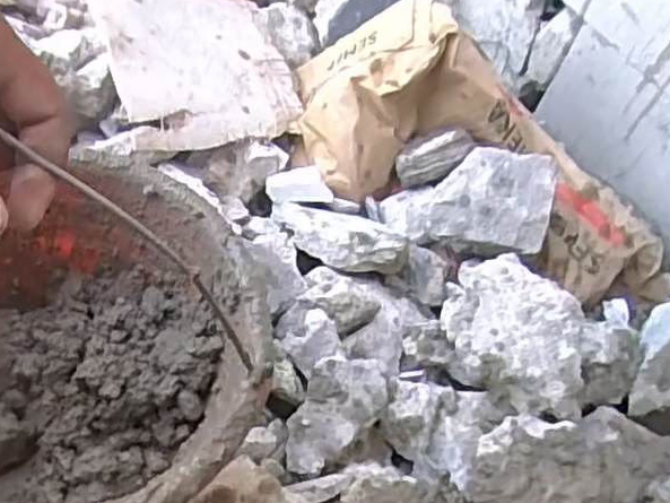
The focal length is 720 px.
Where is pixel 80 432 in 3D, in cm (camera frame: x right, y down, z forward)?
(-15.3, 10.9, 41.2)

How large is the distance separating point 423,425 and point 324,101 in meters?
0.374

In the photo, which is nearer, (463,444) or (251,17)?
(463,444)

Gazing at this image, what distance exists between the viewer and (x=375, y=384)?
2.119 ft

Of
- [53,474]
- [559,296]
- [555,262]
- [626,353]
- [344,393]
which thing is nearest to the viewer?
[53,474]

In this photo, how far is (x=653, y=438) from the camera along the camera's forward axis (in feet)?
2.421

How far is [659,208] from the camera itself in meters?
0.962

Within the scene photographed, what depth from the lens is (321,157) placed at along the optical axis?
0.845 metres

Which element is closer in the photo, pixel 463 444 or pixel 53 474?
pixel 53 474

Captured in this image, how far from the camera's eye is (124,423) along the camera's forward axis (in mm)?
420

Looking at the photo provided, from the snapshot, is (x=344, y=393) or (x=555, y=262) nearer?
(x=344, y=393)

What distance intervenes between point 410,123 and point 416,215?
102 millimetres

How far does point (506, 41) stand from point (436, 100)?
294 mm

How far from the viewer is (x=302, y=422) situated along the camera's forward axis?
24.27 inches

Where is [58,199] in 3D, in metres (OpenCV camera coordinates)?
(-0.182, -0.035, 0.451)

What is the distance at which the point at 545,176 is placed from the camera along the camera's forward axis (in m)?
0.794

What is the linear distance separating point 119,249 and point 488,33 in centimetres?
74.6

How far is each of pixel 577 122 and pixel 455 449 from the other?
0.527 meters

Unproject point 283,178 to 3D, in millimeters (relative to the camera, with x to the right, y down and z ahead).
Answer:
(-61, -83, 818)

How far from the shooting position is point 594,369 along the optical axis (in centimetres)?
76.3

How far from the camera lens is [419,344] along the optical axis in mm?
713

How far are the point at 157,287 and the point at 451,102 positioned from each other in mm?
449

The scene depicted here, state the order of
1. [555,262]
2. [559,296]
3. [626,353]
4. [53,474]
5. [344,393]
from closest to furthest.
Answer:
[53,474], [344,393], [559,296], [626,353], [555,262]
